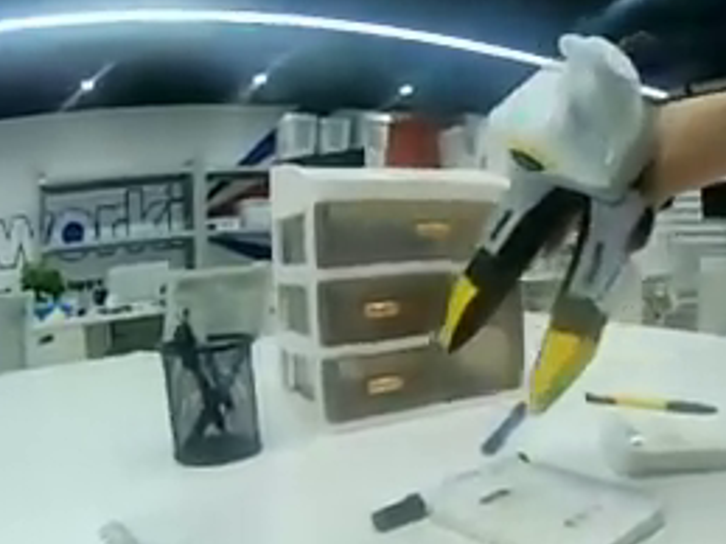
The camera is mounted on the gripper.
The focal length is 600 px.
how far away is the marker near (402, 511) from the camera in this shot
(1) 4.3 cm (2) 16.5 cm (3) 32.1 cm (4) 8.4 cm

(3) 32.1 cm

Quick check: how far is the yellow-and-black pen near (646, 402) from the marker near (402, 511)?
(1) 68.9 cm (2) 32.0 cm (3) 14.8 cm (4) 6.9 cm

(2) 32.0 cm

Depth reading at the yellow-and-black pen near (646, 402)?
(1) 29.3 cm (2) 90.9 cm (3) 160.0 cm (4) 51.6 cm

(4) 51.6 cm

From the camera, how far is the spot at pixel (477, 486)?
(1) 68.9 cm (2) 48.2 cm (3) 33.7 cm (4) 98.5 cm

(3) 33.7 cm

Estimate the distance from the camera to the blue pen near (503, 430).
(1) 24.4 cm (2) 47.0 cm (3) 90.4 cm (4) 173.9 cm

(2) 47.0 cm

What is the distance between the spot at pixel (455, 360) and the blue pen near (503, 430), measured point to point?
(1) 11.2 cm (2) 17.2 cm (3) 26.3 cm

(1) 11.2 cm

